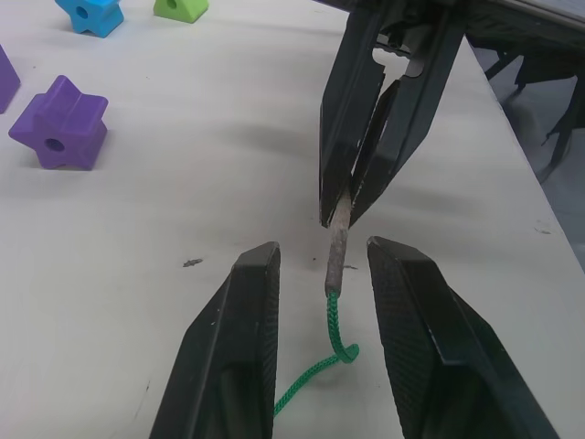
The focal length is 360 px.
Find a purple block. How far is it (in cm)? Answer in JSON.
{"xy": [60, 123], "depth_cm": 14.8}
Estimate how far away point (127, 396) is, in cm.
10.6
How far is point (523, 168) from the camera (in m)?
0.187
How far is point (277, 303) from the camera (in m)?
0.086
